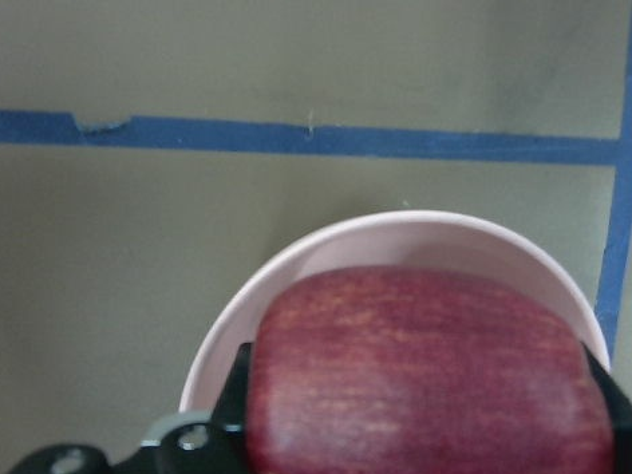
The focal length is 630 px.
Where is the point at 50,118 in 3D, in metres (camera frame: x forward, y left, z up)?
(0.194, 0.079, 0.036)

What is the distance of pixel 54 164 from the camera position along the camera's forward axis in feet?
0.64

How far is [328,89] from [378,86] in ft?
0.05

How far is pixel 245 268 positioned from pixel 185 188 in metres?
0.03

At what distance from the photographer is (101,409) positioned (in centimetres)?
21.4

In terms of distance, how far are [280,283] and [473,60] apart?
101 millimetres

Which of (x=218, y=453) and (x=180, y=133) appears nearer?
(x=218, y=453)

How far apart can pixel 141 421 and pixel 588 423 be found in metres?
0.15

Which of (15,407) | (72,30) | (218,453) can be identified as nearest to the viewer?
(218,453)

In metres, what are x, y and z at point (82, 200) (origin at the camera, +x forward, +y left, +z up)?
(0.200, 0.072, 0.011)

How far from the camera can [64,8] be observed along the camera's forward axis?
0.19 meters

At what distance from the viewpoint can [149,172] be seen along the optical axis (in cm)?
20.1

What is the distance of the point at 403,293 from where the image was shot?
0.13 meters

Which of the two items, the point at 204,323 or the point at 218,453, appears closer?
the point at 218,453

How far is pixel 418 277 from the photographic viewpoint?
0.14 meters

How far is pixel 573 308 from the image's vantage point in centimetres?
21.4

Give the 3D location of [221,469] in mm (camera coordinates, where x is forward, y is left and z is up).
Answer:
(101, 15, -37)

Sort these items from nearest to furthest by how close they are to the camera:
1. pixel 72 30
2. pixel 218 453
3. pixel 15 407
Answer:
pixel 218 453 < pixel 72 30 < pixel 15 407

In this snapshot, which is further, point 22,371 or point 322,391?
point 22,371

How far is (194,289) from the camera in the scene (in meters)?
0.21

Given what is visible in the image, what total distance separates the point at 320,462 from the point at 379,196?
0.12 meters

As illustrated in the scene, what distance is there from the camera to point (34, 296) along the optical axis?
0.668 ft

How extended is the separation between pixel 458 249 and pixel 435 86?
5.6 cm
